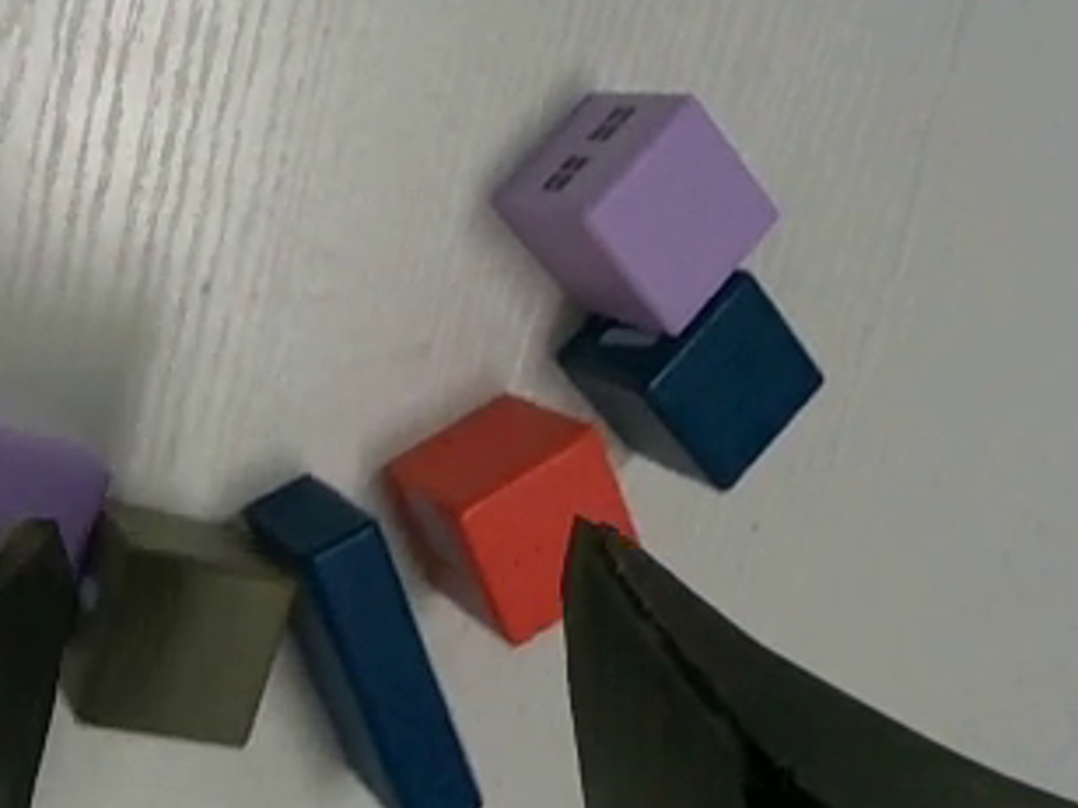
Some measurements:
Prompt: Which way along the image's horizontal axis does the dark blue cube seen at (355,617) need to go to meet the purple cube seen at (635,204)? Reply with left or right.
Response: right

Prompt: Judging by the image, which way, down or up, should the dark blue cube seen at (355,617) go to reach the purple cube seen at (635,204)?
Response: up

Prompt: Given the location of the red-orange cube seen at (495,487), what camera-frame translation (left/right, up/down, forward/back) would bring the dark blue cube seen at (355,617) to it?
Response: 2.3 centimetres to the right, 2.0 centimetres up, 0.5 centimetres forward

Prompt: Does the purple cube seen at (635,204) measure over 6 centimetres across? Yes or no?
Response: no

